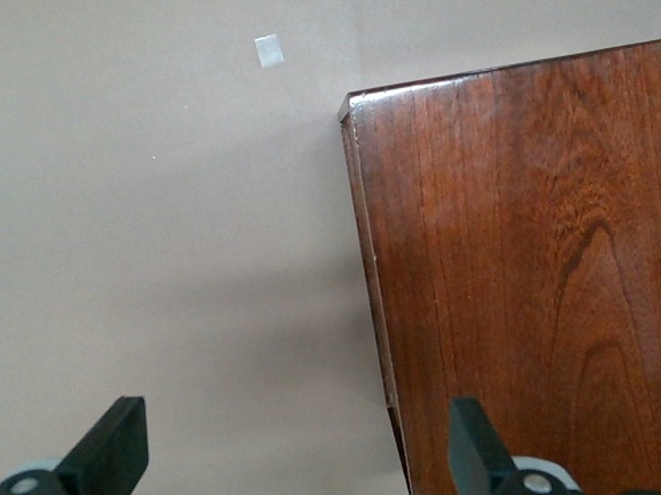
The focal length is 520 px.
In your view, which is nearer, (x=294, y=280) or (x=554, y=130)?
(x=554, y=130)

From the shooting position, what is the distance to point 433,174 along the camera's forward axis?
0.35 m

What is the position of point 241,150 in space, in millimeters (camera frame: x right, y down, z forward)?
(-96, -104, 548)

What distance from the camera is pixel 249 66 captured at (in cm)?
53.2

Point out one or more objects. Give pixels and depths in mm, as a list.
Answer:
- box (558, 274): 367 mm

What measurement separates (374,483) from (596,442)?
0.31 meters

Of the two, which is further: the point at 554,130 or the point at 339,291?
the point at 339,291

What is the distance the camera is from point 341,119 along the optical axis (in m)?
0.50

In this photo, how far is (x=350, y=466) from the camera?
62.1 cm

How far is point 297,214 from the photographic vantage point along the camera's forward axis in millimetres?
563

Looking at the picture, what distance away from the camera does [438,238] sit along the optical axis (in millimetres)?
361

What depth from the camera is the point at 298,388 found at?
601 mm

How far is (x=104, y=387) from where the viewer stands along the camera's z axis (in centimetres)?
59.4

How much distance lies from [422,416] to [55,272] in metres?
0.43

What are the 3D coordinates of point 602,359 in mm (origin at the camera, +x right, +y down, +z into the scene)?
(197, 81, 380)

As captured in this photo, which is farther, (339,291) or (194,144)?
(339,291)

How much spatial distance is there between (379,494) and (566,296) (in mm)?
382

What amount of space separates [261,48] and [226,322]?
299 mm
